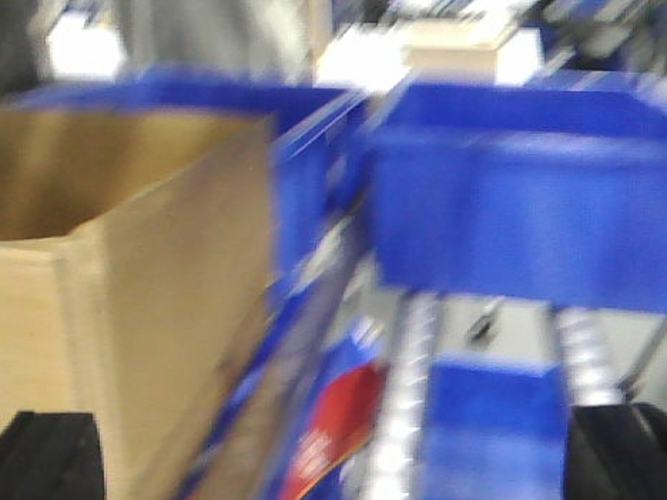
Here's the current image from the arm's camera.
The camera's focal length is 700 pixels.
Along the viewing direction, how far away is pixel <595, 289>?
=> Approx. 27.7 in
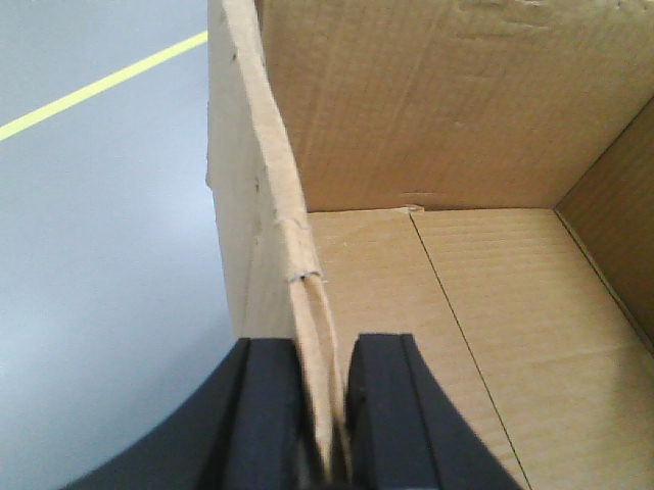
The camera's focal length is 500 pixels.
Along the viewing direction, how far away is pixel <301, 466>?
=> Approx. 3.4 in
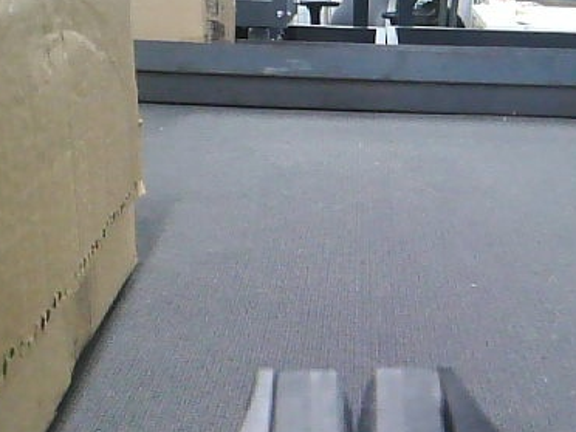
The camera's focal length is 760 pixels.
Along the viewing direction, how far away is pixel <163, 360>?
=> Approx. 17.0 in
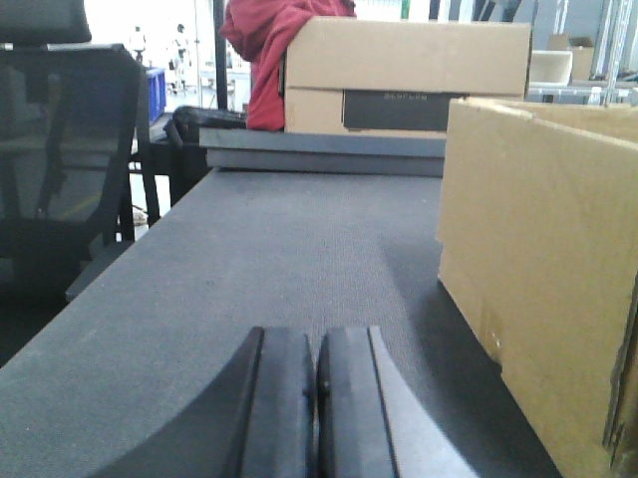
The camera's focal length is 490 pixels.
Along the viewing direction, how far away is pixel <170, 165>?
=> Approx. 51.8 in
